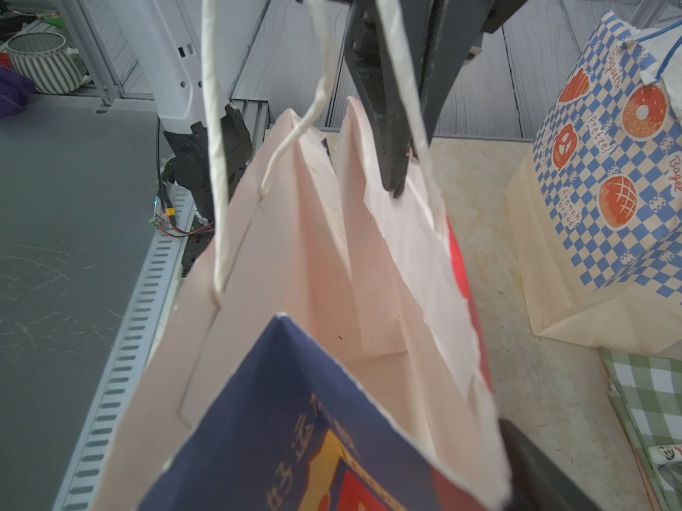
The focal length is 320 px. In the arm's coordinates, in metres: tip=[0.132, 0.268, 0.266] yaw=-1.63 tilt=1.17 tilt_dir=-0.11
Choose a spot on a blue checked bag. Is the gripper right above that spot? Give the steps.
Blue checked bag: at (643, 214)
Going straight down, the gripper lands at: (323, 498)
Gap right in the image ≈ 0.258 m
Gap up in the image ≈ 0.179 m
Image right, in the arm's axes = (cos(yaw), sin(yaw)) = (cos(-1.63), sin(-1.63)) = (-0.059, -0.998)
Image up, in the arm's axes = (-sin(yaw), cos(yaw)) = (0.998, -0.059)
Move = gap right × image right + gap up × image up = 0.258 × (-0.059, -0.998) + 0.179 × (0.998, -0.059) = (0.163, -0.268) m
New position = tip + move = (0.132, 0.268) + (0.163, -0.268) = (0.295, 0.000) m
Distance to move = √(0.163² + (-0.268)²) = 0.314 m
Lined up (within 0.02 m)? 0.314 ≥ 0.02, so no
